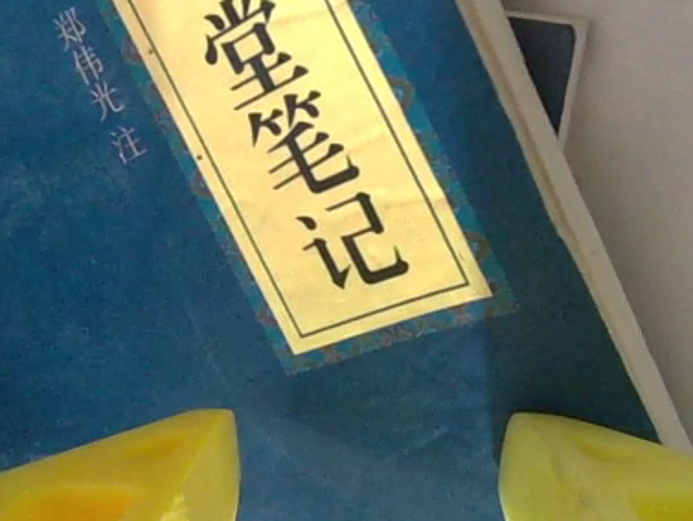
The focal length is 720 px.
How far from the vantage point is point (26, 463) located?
0.142 m

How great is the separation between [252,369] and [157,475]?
30mm

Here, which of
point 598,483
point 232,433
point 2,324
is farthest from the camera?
point 2,324

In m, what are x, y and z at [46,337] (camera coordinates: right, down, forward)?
(-0.050, 0.013, 0.125)

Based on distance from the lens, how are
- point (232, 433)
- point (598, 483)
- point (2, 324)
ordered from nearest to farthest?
point (598, 483)
point (232, 433)
point (2, 324)

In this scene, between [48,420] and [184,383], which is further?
[48,420]

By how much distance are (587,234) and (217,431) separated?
4.8 cm

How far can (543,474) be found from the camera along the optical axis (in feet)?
0.271

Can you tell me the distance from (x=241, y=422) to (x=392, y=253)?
3.9 cm

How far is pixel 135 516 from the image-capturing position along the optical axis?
0.069 metres

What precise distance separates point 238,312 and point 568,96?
0.053 m

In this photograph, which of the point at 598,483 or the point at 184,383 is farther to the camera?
the point at 184,383

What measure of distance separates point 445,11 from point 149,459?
2.26 inches

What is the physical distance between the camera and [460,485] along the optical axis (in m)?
0.097

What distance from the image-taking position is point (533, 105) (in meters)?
0.078

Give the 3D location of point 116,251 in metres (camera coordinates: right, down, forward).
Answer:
(-0.034, -0.002, 0.108)

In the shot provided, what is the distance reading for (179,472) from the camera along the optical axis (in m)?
0.076

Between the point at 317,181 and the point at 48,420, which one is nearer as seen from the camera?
the point at 317,181

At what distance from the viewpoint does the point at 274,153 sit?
8.9 centimetres

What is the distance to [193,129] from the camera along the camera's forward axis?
93 mm

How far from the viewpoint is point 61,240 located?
4.46 inches

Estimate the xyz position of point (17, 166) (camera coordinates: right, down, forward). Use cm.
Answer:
(-5.0, -1.4, 11.1)
